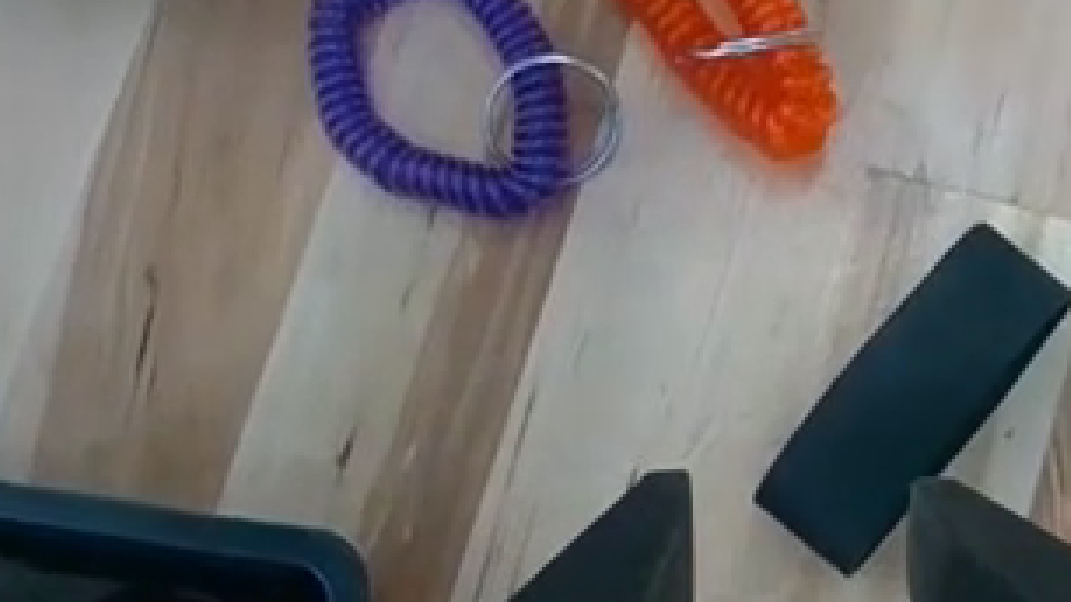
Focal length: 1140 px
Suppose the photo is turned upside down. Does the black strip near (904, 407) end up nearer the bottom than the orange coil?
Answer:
No
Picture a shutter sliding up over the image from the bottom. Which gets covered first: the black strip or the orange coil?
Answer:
The black strip
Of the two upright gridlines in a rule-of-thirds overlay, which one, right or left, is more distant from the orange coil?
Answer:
Left
